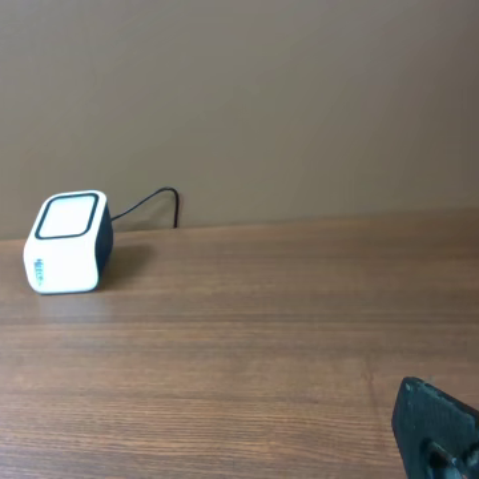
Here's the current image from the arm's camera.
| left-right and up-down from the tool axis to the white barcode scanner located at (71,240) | Left by 13.7 cm; down by 14.0 cm |
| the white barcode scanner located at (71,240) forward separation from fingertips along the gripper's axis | 38.4 cm |
